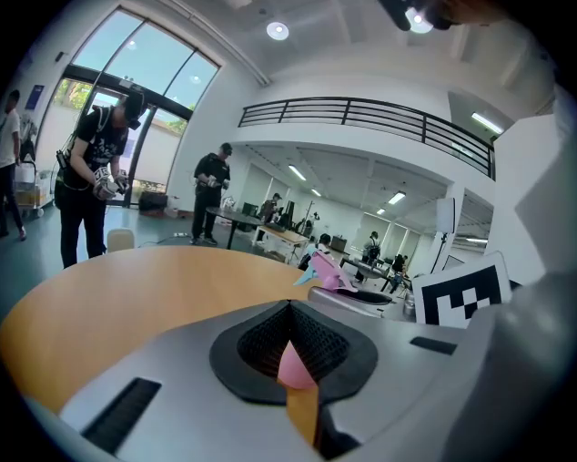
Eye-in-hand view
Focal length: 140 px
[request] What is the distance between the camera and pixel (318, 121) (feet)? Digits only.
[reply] 6.4
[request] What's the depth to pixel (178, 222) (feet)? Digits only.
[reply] 7.1
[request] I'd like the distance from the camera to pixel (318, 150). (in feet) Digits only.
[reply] 7.9
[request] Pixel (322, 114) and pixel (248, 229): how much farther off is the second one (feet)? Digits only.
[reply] 6.3
